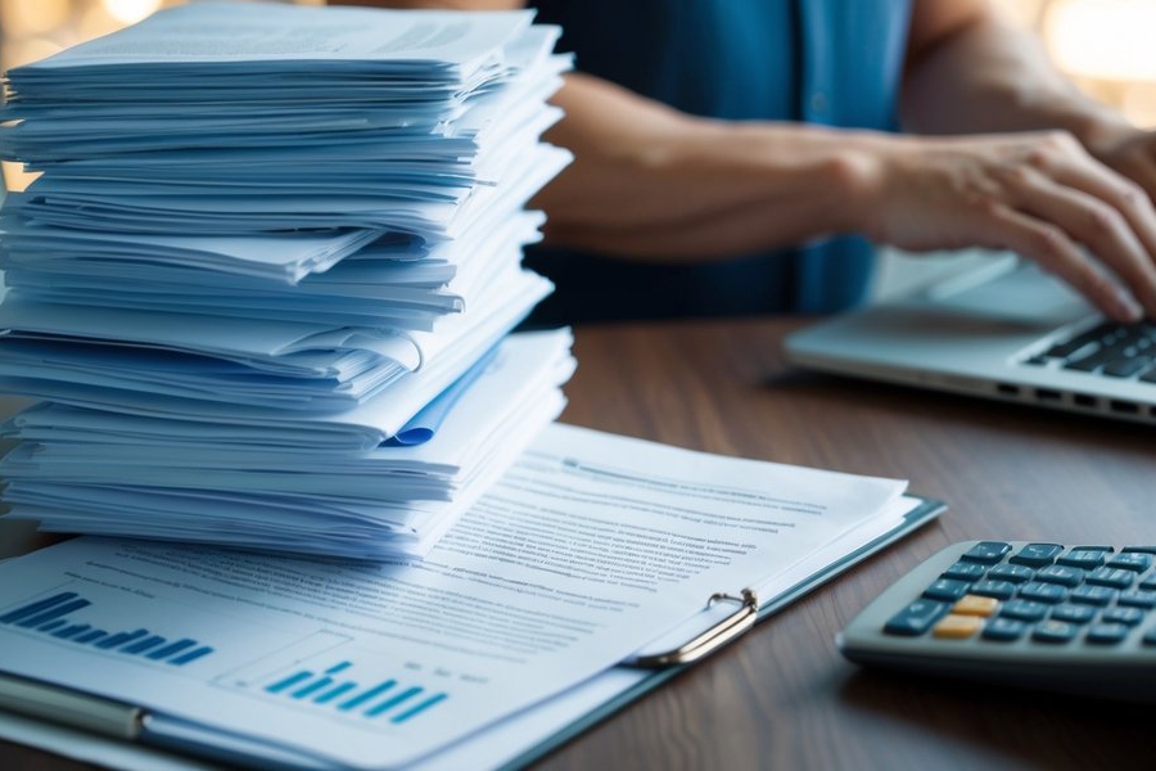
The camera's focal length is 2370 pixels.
In three-dimensional space, how far apart are the clipboard clip at [708, 634] and the stack of papers at [274, 278] in centimeters? Just the number.
Answer: 21
Where along the depth axis is the clipboard clip at [708, 634], counting from the camera in centimeters? Just the number.
Answer: 83
Compute the norm of the vector from the calculator at [1155, 623] to the surface at [603, 167]. Answer in centimeters. Just the number.
Answer: 56
Depth check: which is nearer the camera, the calculator at [1155, 623] or the surface at [603, 167]?
Answer: calculator at [1155, 623]
If I'm looking through this camera, how far away is the stack of papers at [274, 278] in centimeters? Just the number.
Answer: 87
I wonder if the surface at [641, 201] is further away from the camera than the surface at [397, 77]. (Y/N)
Answer: Y
Need depth of the surface at [391, 591] from the camera. Answer in centimeters. Just the number.
Answer: 87
